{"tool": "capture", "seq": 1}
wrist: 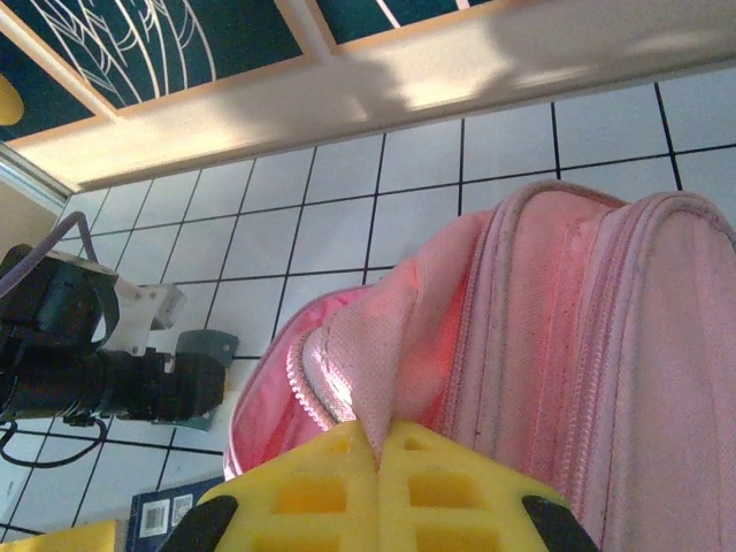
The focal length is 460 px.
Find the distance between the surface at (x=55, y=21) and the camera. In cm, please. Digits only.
52.6
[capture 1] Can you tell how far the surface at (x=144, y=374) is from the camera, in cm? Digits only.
39.9
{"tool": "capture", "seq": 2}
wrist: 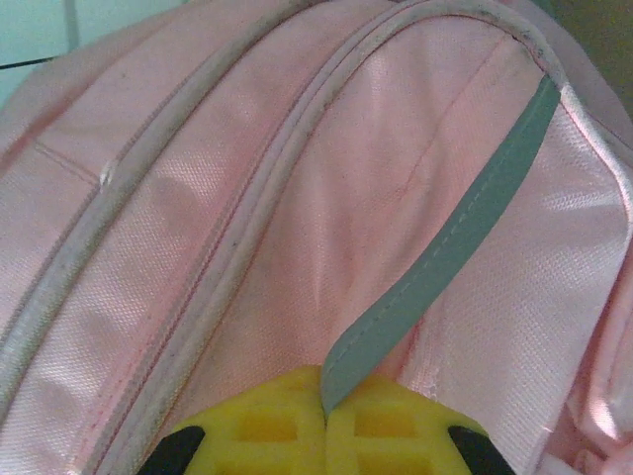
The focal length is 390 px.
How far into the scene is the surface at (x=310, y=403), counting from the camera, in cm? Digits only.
7.1
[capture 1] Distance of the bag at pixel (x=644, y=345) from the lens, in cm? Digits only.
12.0
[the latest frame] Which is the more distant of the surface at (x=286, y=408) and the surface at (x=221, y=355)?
surface at (x=221, y=355)
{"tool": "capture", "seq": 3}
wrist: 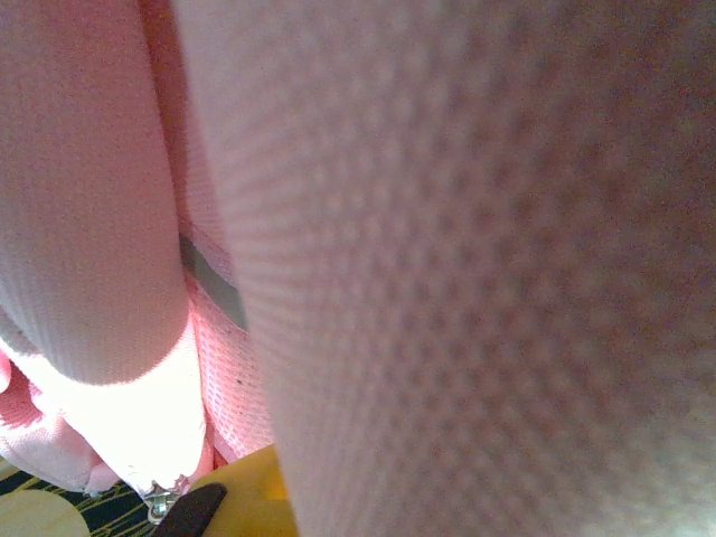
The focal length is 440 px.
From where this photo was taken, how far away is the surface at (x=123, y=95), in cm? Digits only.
9.2
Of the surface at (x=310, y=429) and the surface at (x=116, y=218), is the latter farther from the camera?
Yes.
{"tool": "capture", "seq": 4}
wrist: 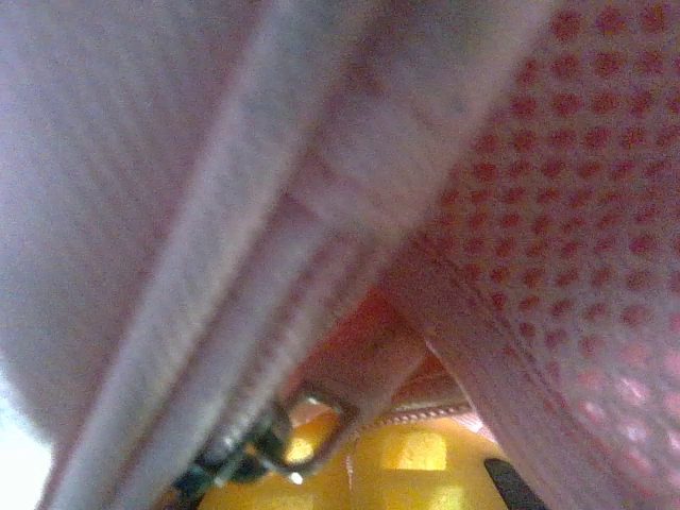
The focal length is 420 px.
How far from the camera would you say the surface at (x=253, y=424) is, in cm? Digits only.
7.0
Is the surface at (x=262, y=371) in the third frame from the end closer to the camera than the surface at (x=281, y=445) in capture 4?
No.
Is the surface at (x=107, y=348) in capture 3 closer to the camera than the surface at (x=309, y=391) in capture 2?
No.
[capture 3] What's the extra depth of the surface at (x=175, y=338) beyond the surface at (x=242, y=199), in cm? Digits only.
6.8
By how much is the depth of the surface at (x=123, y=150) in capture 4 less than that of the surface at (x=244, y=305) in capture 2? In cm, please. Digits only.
4.7
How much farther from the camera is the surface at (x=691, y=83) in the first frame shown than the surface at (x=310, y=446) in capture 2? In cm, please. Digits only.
39.3
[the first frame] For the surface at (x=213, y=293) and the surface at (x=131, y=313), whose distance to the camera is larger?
surface at (x=213, y=293)
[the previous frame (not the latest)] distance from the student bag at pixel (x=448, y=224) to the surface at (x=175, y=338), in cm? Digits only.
10.6
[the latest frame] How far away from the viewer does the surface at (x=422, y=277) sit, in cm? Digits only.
6.9
